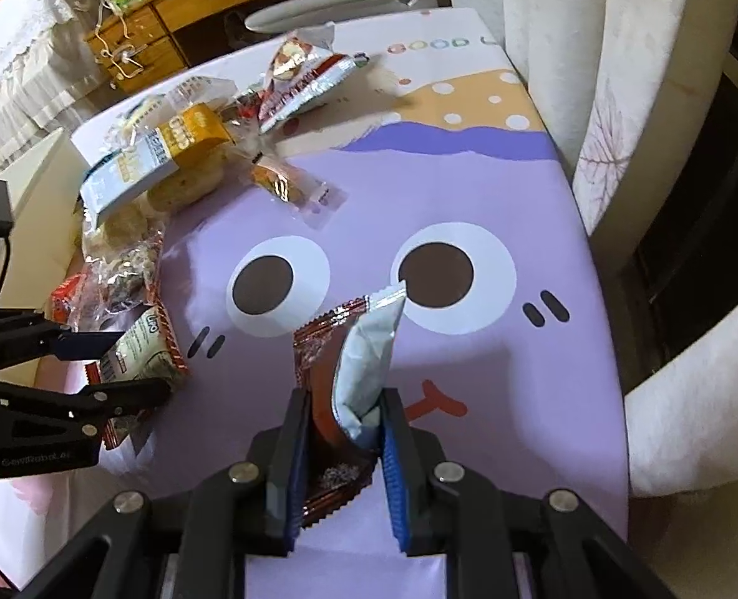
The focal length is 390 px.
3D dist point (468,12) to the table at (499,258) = 34.8 cm
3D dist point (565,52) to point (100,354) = 35.0 cm
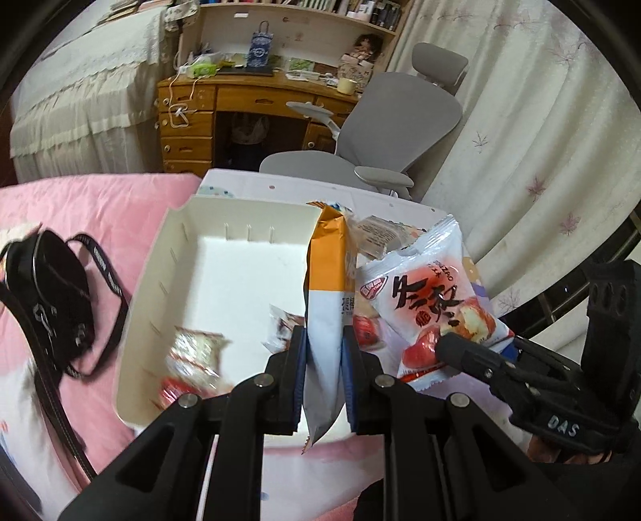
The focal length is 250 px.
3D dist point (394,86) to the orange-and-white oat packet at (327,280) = 105.2 cm
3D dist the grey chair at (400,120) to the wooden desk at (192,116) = 100.1 cm
